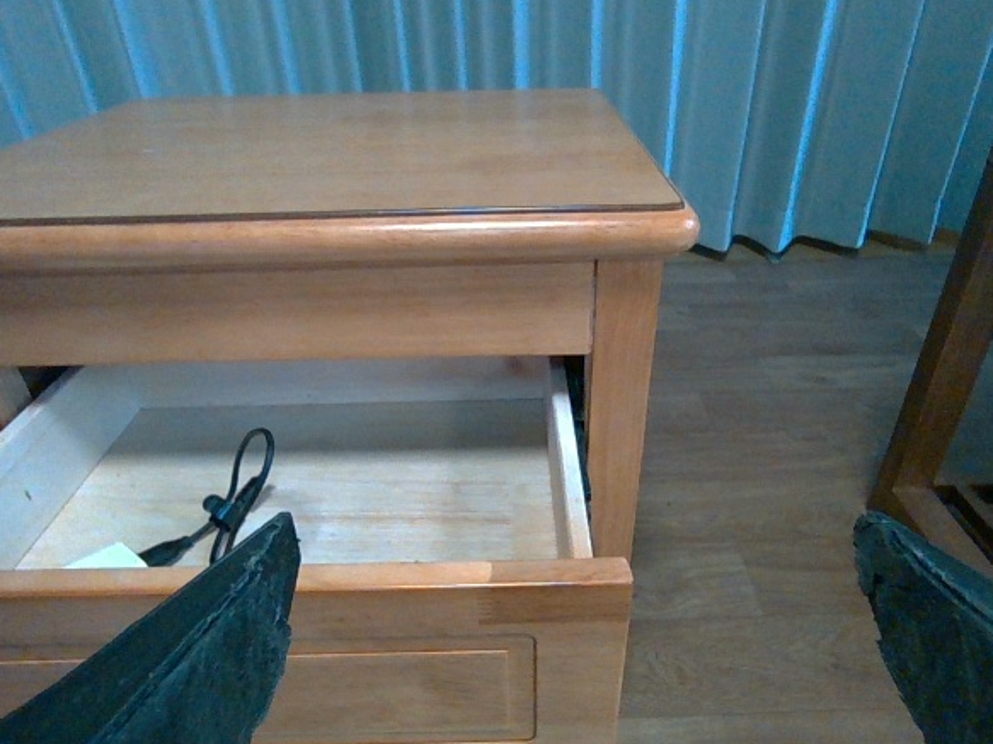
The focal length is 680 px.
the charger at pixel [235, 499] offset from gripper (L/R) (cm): left 19.5
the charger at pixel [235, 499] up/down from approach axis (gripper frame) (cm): down 23.0
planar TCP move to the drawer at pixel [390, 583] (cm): left 5.6 / down 13.7
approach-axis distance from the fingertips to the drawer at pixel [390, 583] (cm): 11.7
